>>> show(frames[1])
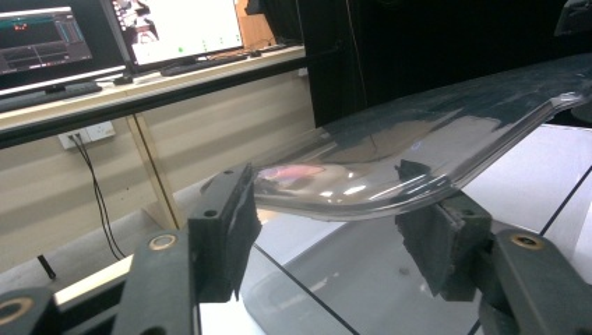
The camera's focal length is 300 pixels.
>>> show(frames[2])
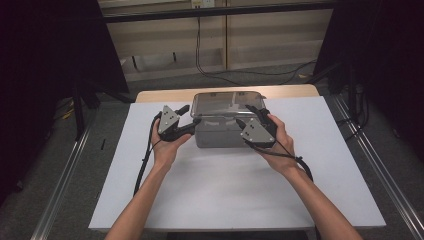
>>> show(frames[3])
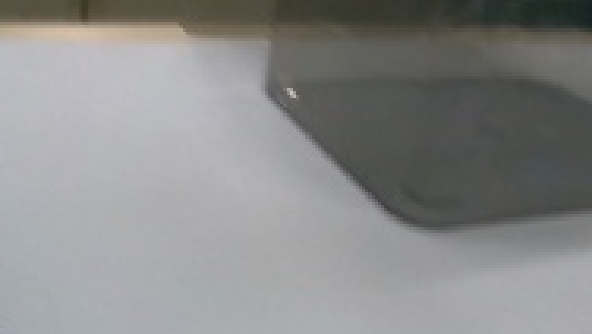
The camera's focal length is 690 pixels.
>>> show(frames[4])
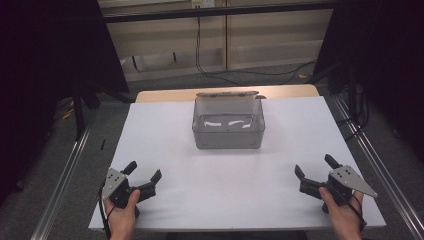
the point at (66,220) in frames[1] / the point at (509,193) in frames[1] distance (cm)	137.5
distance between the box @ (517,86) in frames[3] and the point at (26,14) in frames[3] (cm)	137.6
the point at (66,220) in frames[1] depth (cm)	113.5
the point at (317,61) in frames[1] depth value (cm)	130.7
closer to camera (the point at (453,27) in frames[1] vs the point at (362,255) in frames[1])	point at (362,255) in frames[1]
